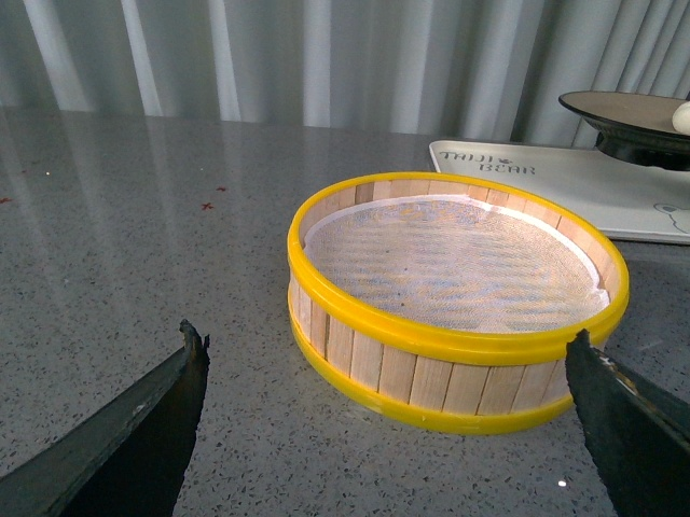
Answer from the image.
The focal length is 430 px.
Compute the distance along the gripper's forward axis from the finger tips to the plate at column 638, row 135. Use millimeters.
roughly 318 mm
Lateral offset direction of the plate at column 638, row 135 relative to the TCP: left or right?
right
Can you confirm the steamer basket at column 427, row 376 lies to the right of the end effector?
yes
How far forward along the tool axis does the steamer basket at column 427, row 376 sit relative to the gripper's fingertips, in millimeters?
roughly 81 mm
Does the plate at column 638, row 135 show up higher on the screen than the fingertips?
yes
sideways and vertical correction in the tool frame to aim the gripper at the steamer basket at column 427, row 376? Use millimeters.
right: 33 mm / down: 87 mm
